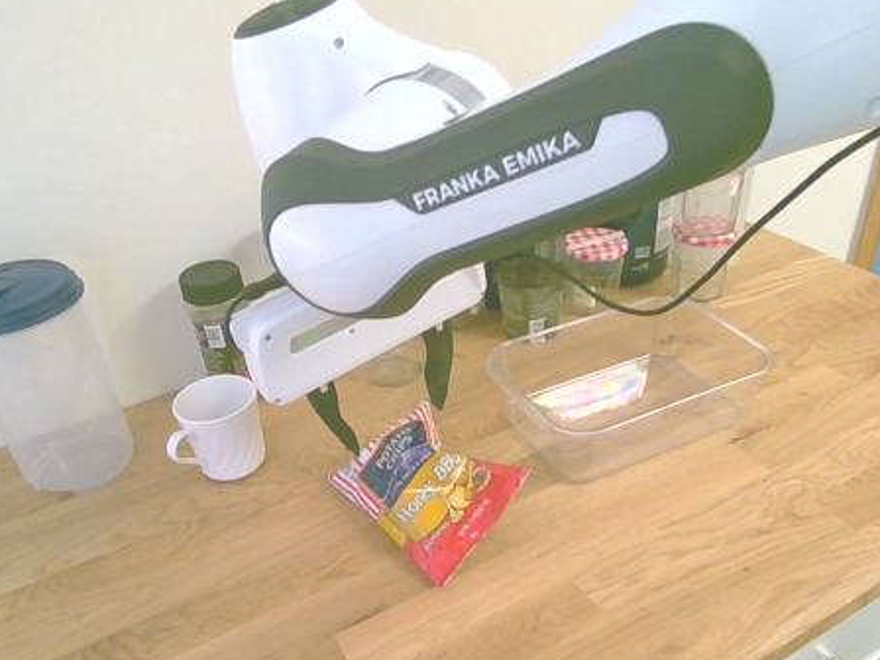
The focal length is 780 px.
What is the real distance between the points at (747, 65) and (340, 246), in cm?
19.0
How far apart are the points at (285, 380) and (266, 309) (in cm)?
5.7
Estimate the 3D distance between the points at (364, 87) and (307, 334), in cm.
18.6
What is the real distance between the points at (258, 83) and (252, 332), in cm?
16.6
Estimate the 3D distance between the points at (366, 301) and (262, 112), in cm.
14.8
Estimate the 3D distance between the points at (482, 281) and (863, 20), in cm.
37.6
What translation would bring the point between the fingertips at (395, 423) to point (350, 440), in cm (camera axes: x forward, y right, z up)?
-3.5, -3.6, -1.5
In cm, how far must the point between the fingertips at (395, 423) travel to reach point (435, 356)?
7.6
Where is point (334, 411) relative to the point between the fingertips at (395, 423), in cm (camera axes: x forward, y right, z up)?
-6.4, -4.5, 1.0
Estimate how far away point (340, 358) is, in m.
0.59
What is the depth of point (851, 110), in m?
0.29
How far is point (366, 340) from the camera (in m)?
0.59
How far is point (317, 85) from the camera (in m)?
0.44
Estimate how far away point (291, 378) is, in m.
0.57
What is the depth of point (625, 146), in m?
0.30
